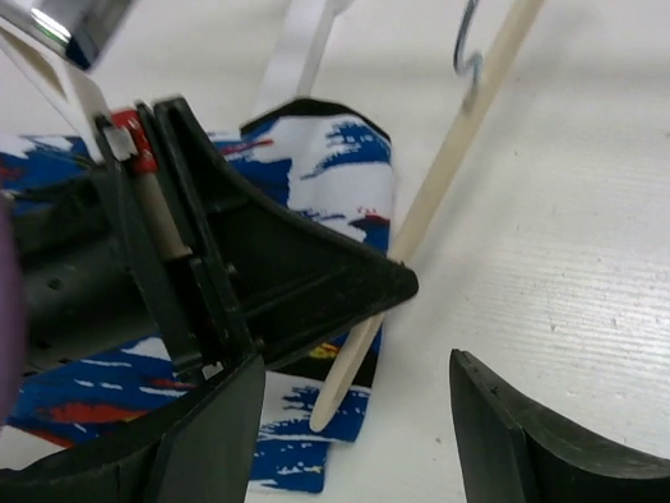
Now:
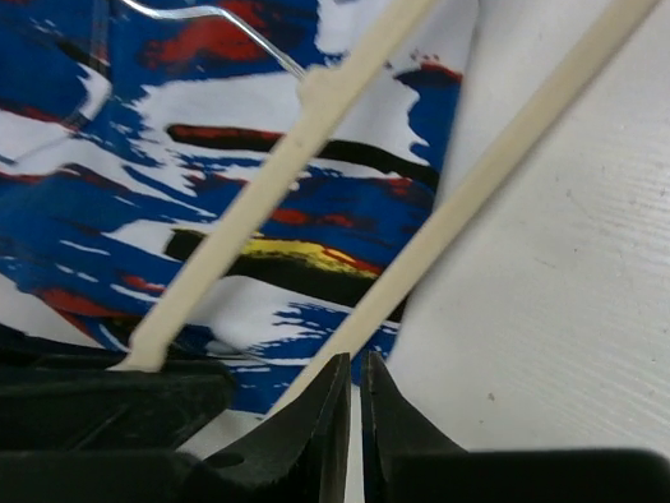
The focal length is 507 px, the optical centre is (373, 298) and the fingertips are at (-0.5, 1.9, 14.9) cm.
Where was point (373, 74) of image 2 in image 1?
[334, 222]
